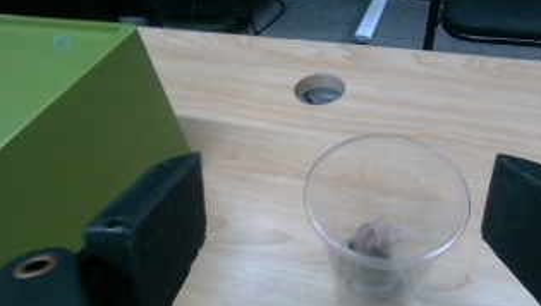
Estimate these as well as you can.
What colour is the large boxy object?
Olive green
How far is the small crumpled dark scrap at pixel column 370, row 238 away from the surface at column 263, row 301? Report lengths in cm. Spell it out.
Eight centimetres.
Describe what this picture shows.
A robot gripper's black fingers are on either side of a clear cup on a light wood-grain table, with a green box-like object on the left and a round hole in the tabletop.
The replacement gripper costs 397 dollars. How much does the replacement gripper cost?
397 dollars
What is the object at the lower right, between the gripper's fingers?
It is a clear plastic cup with something small and crumpled inside.
